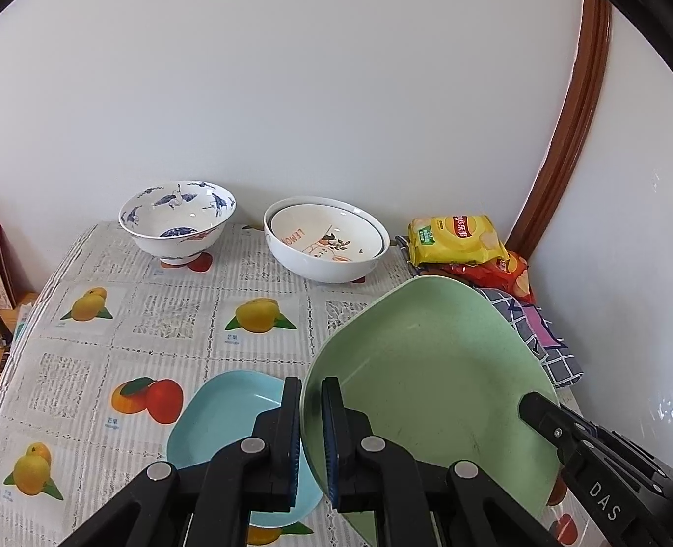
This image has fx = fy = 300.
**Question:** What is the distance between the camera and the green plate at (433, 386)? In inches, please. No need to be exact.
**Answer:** around 6 in

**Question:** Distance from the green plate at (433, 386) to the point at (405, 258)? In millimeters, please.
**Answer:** around 432 mm

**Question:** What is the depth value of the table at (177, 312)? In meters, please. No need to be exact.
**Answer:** around 0.34 m

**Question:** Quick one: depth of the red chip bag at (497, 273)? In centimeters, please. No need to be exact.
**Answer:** around 51 cm

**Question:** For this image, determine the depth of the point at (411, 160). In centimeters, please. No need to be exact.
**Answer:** around 54 cm

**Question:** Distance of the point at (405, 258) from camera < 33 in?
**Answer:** yes

